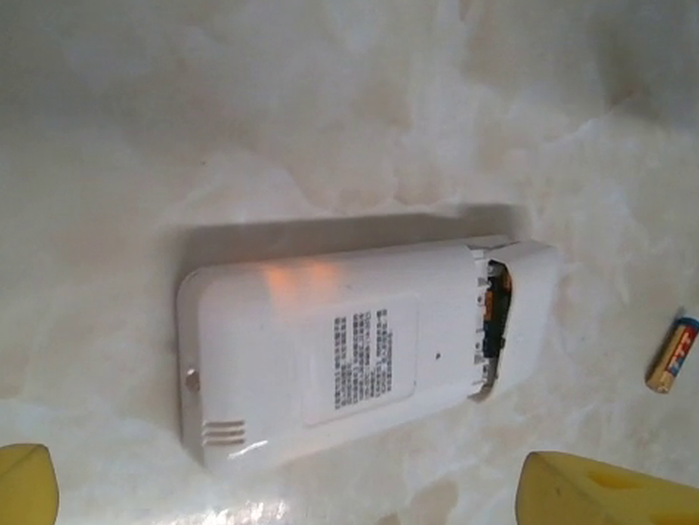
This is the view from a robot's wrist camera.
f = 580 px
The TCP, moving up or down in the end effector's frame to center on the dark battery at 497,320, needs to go 29 mm down.
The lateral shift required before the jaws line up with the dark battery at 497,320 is 69 mm right.
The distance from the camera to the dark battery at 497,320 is 192 mm.
